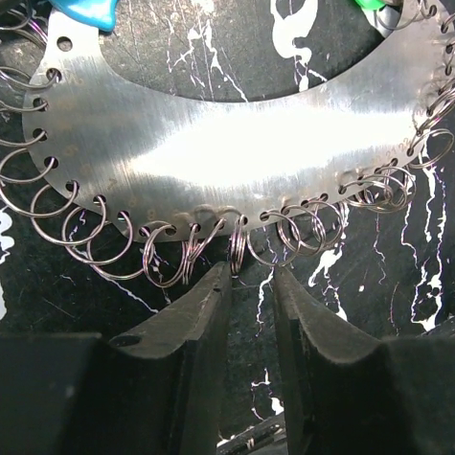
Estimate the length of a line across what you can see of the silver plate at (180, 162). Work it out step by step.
Real size ≈ 15.8 cm
Edges: (24, 129), (424, 112)
Size in the image = sqrt((424 - 24)^2 + (129 - 112)^2) = 400 px
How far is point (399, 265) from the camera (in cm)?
20.2
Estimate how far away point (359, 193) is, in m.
0.177
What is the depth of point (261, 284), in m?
0.171
